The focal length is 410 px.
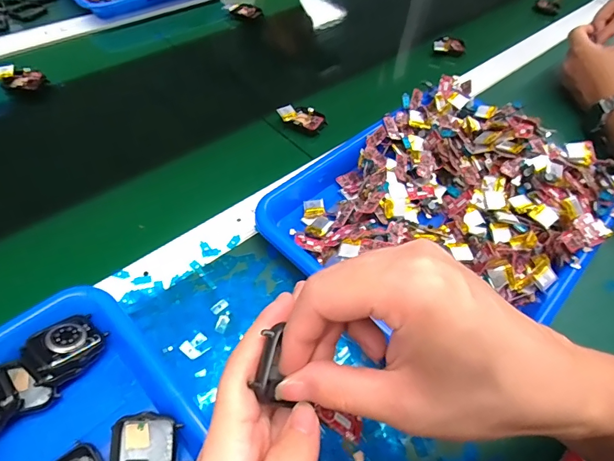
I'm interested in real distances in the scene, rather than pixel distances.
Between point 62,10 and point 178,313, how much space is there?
0.535 meters

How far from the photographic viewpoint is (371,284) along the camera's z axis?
0.160m

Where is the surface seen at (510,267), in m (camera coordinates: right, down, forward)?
(0.168, 0.031, 0.336)

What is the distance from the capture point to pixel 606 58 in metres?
0.513

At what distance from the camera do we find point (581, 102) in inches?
21.44

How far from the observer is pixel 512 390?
156mm

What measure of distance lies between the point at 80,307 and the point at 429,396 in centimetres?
26.6

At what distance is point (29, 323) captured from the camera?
29.6cm

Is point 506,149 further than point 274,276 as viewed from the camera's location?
Yes

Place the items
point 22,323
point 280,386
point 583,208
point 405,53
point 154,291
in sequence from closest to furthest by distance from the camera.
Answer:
point 280,386 → point 22,323 → point 154,291 → point 583,208 → point 405,53

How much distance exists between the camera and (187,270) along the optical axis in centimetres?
36.1

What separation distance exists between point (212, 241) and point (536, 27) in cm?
74.3

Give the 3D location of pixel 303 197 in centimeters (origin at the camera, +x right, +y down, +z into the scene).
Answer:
(-0.3, -3.4, 41.4)

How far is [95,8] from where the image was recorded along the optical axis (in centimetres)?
59.6

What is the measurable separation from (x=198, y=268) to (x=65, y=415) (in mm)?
143

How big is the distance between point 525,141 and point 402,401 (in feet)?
1.151

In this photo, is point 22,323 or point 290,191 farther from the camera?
point 290,191

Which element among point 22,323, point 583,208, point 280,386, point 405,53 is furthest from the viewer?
point 405,53

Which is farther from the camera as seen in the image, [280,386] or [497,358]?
[280,386]

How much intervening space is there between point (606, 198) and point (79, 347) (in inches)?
19.10

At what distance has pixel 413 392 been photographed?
0.165m

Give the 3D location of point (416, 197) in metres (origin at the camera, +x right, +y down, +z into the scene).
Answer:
(0.112, -0.033, 0.415)

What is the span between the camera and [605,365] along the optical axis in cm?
20.2
